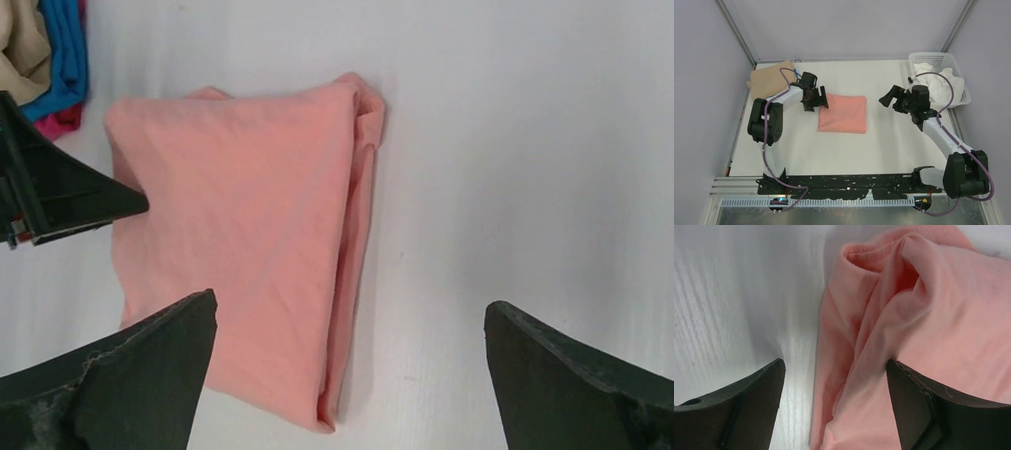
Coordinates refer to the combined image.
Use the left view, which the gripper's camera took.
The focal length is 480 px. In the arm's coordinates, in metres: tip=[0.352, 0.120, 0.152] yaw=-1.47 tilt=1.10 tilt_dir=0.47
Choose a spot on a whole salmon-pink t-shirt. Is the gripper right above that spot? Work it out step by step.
Whole salmon-pink t-shirt: pixel (239, 240)
Spot straight below the gripper: (496, 305)
Offset right in the image: about -0.177 m
Offset up in the image: about 0.044 m
Image right, in the arm's axes = (cos(yaw), sin(yaw)) = (cos(-1.47), sin(-1.47)) = (0.101, -0.995)
Image up, in the arm's axes = (-sin(yaw), cos(yaw)) = (0.995, 0.101)
Move = offset right * image right + offset up * image up = -0.177 * (0.101, -0.995) + 0.044 * (0.995, 0.101) = (0.026, 0.181) m
New position = tip + move = (0.352, 0.120) + (0.026, 0.181) = (0.378, 0.301) m
Distance to move = sqrt(0.026^2 + 0.181^2) = 0.183 m
Lined up (within 0.02 m)? 0.183 >= 0.02, so no
